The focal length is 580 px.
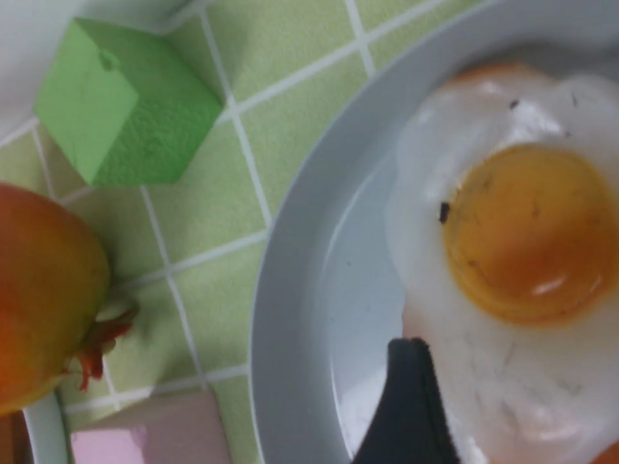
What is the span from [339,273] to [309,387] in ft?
0.122

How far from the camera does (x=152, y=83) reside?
0.175 m

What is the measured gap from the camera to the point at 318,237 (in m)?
0.176

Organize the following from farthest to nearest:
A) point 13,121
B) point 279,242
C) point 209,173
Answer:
point 13,121, point 209,173, point 279,242

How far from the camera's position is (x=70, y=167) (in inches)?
9.39

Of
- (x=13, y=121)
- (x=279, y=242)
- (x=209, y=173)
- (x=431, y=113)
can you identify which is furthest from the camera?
(x=13, y=121)

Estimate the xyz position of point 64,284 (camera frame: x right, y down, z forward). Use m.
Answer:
(-0.076, 0.016, 0.183)

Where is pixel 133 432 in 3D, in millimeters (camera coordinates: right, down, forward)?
(-56, 63, 185)

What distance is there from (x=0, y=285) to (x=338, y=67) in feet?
0.377

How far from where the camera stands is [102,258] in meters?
0.208

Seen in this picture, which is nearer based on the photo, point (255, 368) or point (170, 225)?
point (255, 368)

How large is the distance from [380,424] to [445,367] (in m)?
0.067

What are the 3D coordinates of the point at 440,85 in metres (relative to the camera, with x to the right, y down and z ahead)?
(0.034, -0.037, 0.150)

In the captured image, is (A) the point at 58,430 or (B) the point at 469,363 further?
(A) the point at 58,430

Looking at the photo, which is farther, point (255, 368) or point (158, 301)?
point (158, 301)

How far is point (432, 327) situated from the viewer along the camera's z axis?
152mm

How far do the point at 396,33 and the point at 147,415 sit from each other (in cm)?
14.2

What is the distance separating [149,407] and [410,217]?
11.9 cm

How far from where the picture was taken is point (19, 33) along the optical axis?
0.634 feet

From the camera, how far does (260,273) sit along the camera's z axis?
0.569 feet

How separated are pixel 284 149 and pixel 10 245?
85mm

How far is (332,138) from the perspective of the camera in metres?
0.164

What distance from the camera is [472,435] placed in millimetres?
145
